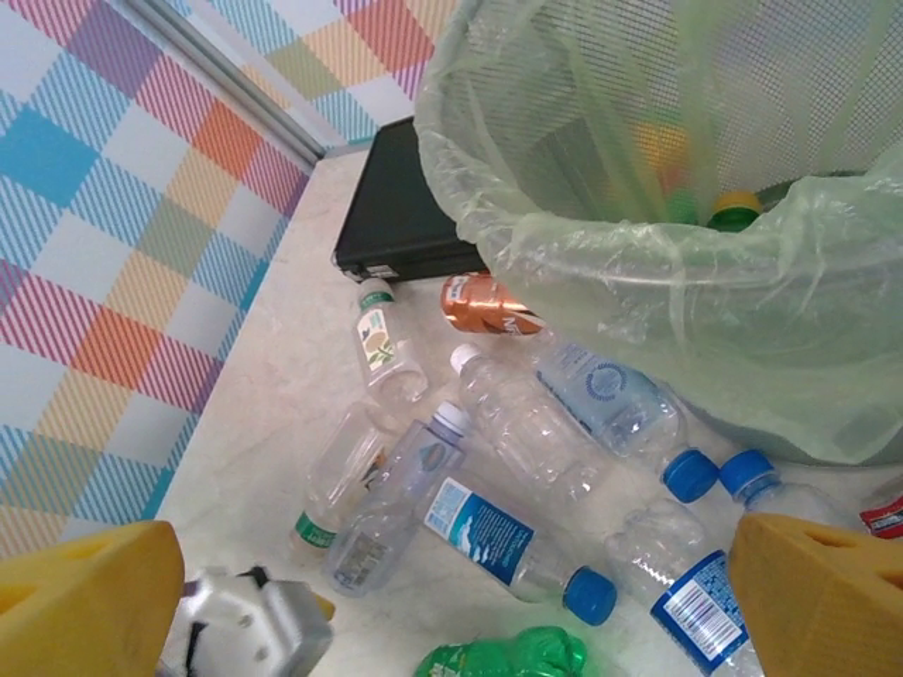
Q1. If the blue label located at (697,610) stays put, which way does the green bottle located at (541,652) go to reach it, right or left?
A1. right

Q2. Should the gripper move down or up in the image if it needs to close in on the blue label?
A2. down

